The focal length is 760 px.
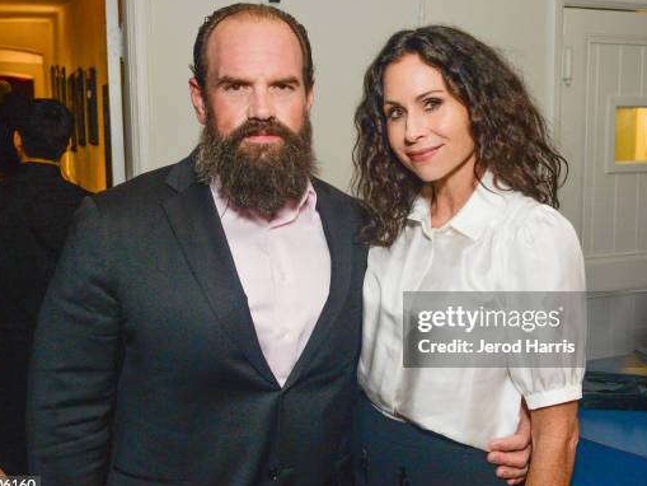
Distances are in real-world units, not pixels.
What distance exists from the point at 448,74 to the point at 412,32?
12 cm

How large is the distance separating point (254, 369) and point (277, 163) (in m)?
0.41

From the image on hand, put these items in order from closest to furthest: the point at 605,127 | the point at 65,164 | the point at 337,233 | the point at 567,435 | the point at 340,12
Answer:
1. the point at 567,435
2. the point at 337,233
3. the point at 340,12
4. the point at 605,127
5. the point at 65,164

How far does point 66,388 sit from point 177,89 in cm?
154

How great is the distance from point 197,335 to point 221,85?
19.9 inches

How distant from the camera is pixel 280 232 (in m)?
1.59

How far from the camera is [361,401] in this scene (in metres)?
1.61

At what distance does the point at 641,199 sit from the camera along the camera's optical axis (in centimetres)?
372

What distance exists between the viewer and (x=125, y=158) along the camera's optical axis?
9.59 ft

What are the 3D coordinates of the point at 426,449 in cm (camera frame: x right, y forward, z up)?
(20, 145, -40)

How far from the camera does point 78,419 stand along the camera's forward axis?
147 cm

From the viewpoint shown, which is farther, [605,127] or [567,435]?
[605,127]

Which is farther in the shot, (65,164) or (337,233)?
(65,164)

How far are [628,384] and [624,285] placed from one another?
2040mm

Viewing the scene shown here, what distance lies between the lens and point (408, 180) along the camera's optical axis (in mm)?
1691

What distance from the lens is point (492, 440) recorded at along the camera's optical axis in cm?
140

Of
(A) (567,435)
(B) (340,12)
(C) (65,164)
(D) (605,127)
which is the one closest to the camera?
(A) (567,435)

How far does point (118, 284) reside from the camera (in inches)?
55.7

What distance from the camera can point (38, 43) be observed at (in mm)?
9287

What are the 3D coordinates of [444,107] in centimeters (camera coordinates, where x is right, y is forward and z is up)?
(24, 149, 27)

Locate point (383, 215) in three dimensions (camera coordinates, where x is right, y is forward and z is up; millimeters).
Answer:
(129, 1630, 59)

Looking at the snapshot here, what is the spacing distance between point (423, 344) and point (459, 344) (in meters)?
0.07
